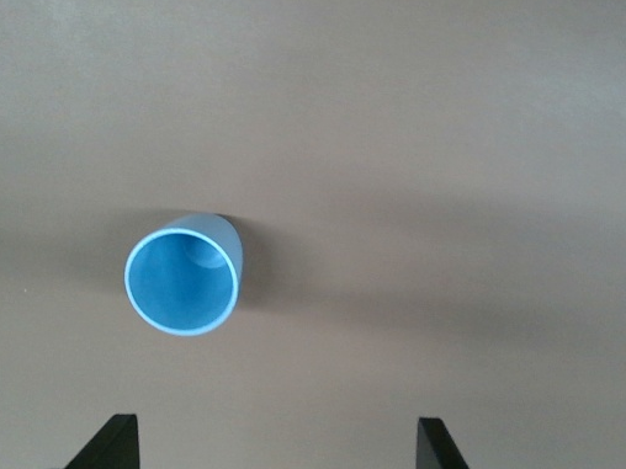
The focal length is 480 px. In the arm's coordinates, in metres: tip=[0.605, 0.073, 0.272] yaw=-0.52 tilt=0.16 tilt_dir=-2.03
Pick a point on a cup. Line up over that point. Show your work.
Cup: pixel (185, 278)
Going straight down, the gripper lands at: (295, 235)
Error right in the image ≈ -0.094 m
Error up in the image ≈ -0.029 m
Image right, in the arm's axes = (cos(yaw), sin(yaw)) = (cos(-0.52), sin(-0.52)) = (0.868, -0.497)
Image up, in the arm's axes = (-sin(yaw), cos(yaw)) = (0.497, 0.868)
Move = error right × image right + error up × image up = -0.094 × (0.868, -0.497) + (-0.029) × (0.497, 0.868) = (-0.096, 0.022) m
New position = tip + move = (0.605, 0.073) + (-0.096, 0.022) = (0.509, 0.095) m
Distance to move = √((-0.096)² + 0.022²) = 0.098 m
Lined up already (within 0.02 m)? 0.098 ≥ 0.02, so no
